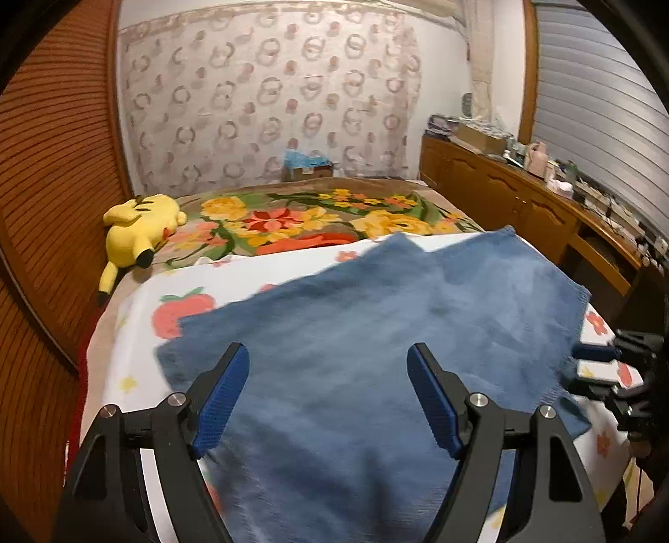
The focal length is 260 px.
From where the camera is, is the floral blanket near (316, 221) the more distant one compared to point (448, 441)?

yes

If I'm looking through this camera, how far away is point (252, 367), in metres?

Somewhere near 0.166 metres.

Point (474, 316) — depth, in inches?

That's 8.5 inches.

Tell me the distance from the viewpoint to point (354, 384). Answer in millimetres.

I'd estimate 165 millimetres.

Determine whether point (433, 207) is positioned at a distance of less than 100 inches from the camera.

yes

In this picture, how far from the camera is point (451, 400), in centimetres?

Its depth is about 7.2 centimetres.

